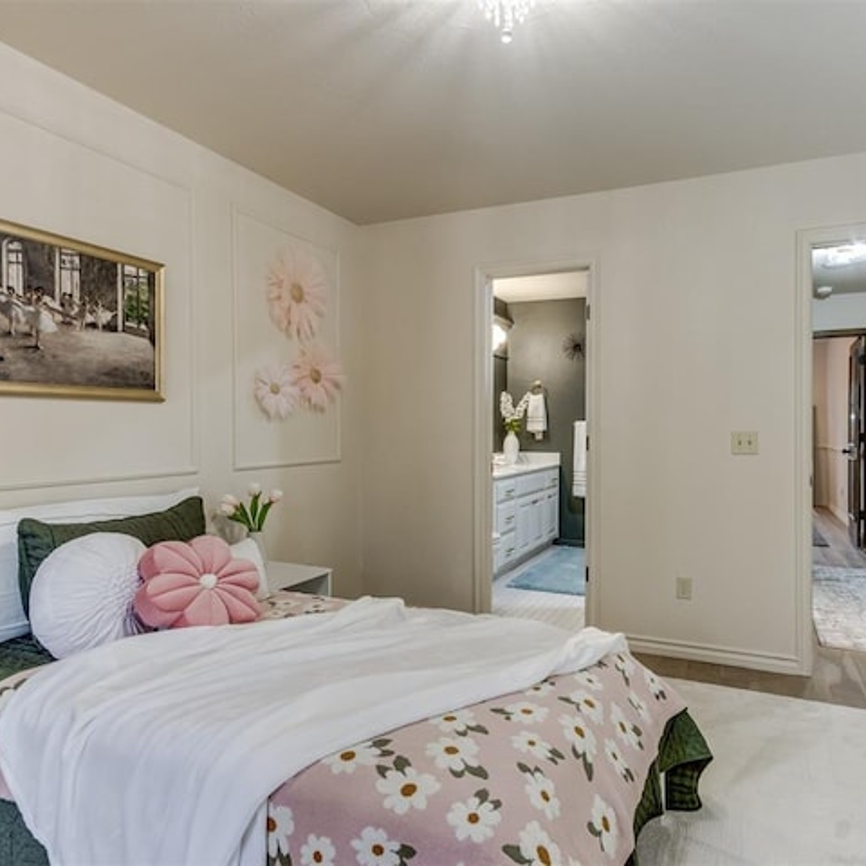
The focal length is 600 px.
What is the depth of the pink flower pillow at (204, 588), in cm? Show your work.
Opposite edges: (134, 596), (260, 596)
Physical span ≈ 39.3 cm
Span in pixels = 260 − 134 = 126 px
Depth = focal length × physical span / span in pixels = 600 × 39.3 / 126 = 187.1 cm
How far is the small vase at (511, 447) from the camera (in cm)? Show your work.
Opposite edges: (511, 430), (511, 464)
Physical span ≈ 34.1 cm
Span in pixels = 464 − 430 = 34 px
Depth = focal length × physical span / span in pixels = 600 × 34.1 / 34 = 601.8 cm
